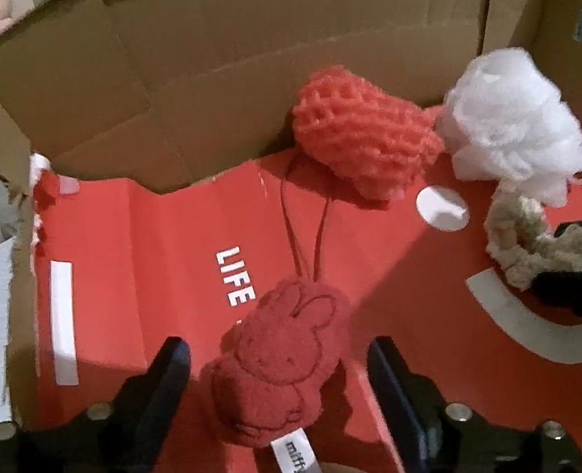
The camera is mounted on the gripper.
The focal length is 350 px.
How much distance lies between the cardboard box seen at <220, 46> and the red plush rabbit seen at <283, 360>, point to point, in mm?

About 141 millimeters.

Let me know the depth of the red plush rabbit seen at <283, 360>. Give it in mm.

117 millimeters or so.

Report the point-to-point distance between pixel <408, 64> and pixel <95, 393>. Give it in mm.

They're about 240 millimeters apart.

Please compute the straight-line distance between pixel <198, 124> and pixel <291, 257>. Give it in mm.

approx 87 millimeters

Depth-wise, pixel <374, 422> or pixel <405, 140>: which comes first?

Pixel <374, 422> is closer.

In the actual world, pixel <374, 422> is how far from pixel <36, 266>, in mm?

About 157 millimeters apart.

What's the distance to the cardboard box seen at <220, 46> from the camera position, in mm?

148 millimeters from the camera.

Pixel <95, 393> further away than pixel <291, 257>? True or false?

False.

